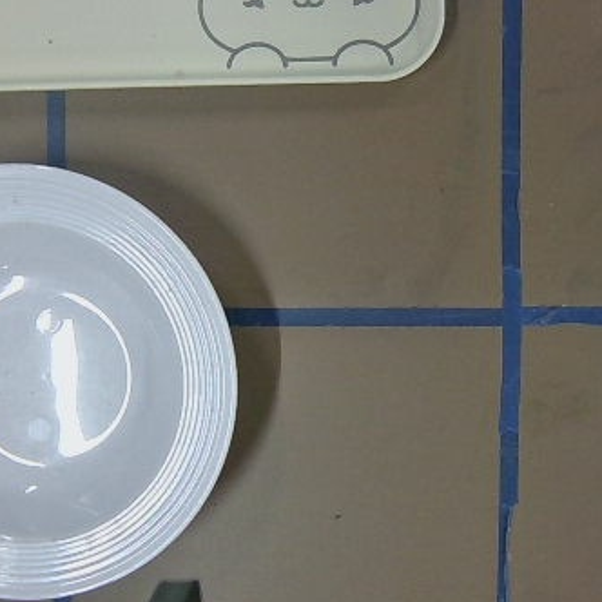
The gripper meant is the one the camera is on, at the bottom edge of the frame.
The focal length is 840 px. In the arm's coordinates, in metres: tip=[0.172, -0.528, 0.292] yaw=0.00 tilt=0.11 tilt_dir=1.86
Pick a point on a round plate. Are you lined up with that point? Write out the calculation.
Round plate: pixel (22, 358)
Spot straight below the gripper: (434, 403)
Error right in the picture ≈ -0.219 m
Error up in the picture ≈ 0.027 m
Picture right, in the arm's axes = (cos(yaw), sin(yaw)) = (cos(0.00), sin(0.00)) = (1.000, 0.000)
Picture up, in the arm's axes = (-sin(yaw), cos(yaw)) = (0.000, 1.000)
Move = error right * picture right + error up * picture up = -0.219 * (1.000, 0.000) + 0.027 * (0.000, 1.000) = (-0.219, 0.027) m
New position = tip + move = (0.172, -0.528) + (-0.219, 0.027) = (-0.047, -0.501) m
Length of the move = sqrt((-0.219)^2 + 0.027^2) = 0.221 m
Lined up (within 0.02 m)? 0.221 >= 0.02, so no
